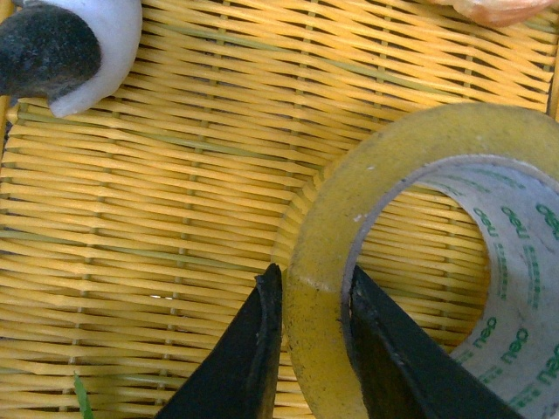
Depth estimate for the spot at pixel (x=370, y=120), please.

14.5 cm

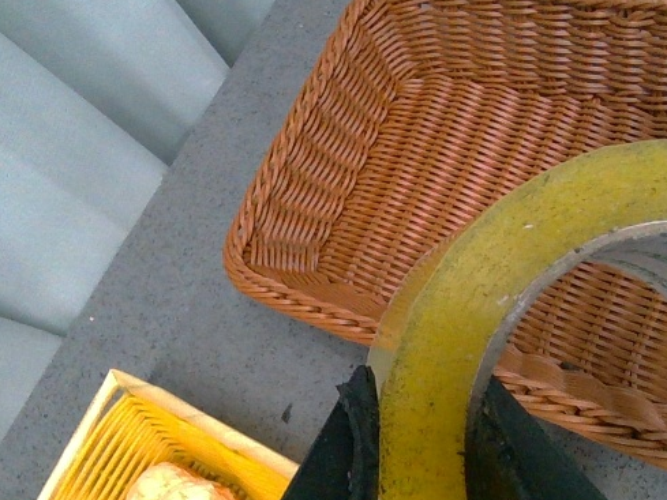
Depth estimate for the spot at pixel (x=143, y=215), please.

47.1 cm

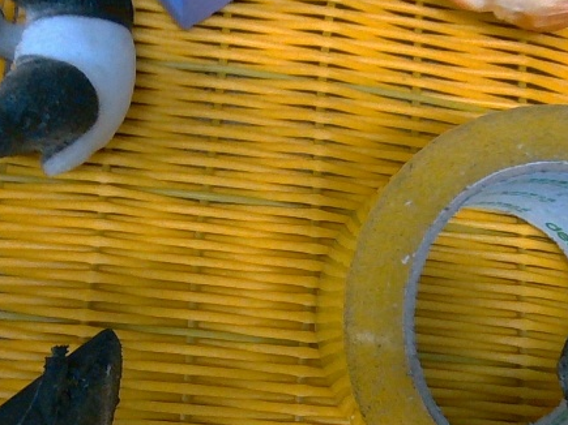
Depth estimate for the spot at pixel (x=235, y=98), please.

17.7 cm

